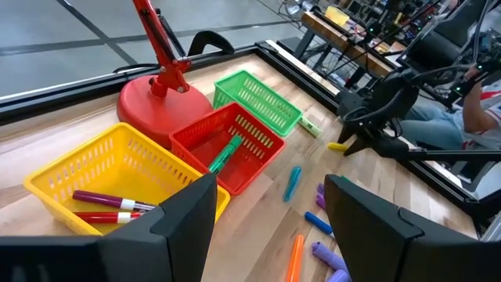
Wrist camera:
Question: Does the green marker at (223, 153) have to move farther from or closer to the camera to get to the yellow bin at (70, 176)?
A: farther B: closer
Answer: B

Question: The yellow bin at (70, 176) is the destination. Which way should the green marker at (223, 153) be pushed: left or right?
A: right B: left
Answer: B

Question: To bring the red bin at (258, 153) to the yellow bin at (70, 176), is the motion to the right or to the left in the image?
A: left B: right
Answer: A

